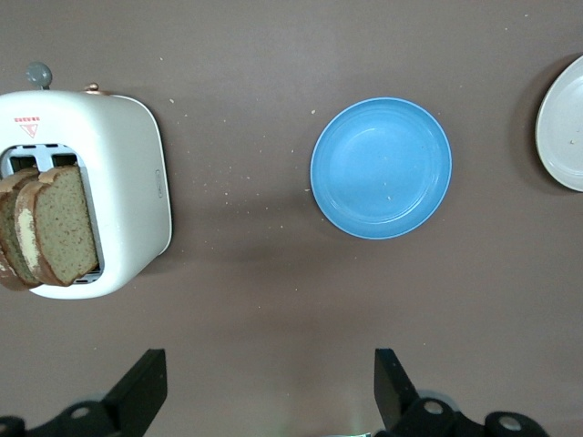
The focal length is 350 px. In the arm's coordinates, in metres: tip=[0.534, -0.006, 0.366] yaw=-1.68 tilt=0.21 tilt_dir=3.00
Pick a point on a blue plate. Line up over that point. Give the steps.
Blue plate: at (381, 168)
Spot straight below the gripper: (288, 189)
Offset right in the picture ~ 0.136 m
Offset up in the picture ~ 0.029 m
Picture right, in the arm's axes = (cos(yaw), sin(yaw)) = (cos(-1.68), sin(-1.68)) = (-0.109, -0.994)
Picture up, in the arm's axes = (-sin(yaw), cos(yaw)) = (0.994, -0.109)
Move = offset right * picture right + offset up * picture up = 0.136 * (-0.109, -0.994) + 0.029 * (0.994, -0.109) = (0.014, -0.138) m
New position = tip + move = (0.534, -0.006) + (0.014, -0.138) = (0.548, -0.144) m
Distance to move = sqrt(0.014**2 + (-0.138)**2) = 0.139 m
Already lined up (within 0.02 m)? 0.139 >= 0.02, so no
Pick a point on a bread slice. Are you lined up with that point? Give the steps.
Bread slice: at (51, 214)
Spot straight below the gripper: (288, 189)
Offset right in the picture ~ -0.209 m
Offset up in the picture ~ 0.025 m, ignoring height (the point only appears below the landing spot because of the viewpoint)
Picture right, in the arm's axes = (cos(yaw), sin(yaw)) = (cos(-1.68), sin(-1.68)) = (-0.109, -0.994)
Picture up, in the arm's axes = (-sin(yaw), cos(yaw)) = (0.994, -0.109)
Move = offset right * picture right + offset up * picture up = -0.209 * (-0.109, -0.994) + 0.025 * (0.994, -0.109) = (0.048, 0.205) m
New position = tip + move = (0.534, -0.006) + (0.048, 0.205) = (0.582, 0.199) m
Distance to move = sqrt(0.048**2 + 0.205**2) = 0.211 m
Lined up (within 0.02 m)? 0.211 >= 0.02, so no
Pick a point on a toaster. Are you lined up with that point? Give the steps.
Toaster: at (94, 129)
Spot straight below the gripper: (288, 189)
Offset right in the picture ~ -0.186 m
Offset up in the picture ~ 0.097 m
Picture right, in the arm's axes = (cos(yaw), sin(yaw)) = (cos(-1.68), sin(-1.68)) = (-0.109, -0.994)
Picture up, in the arm's axes = (-sin(yaw), cos(yaw)) = (0.994, -0.109)
Move = offset right * picture right + offset up * picture up = -0.186 * (-0.109, -0.994) + 0.097 * (0.994, -0.109) = (0.117, 0.174) m
New position = tip + move = (0.534, -0.006) + (0.117, 0.174) = (0.651, 0.168) m
Distance to move = sqrt(0.117**2 + 0.174**2) = 0.210 m
Lined up (within 0.02 m)? 0.210 >= 0.02, so no
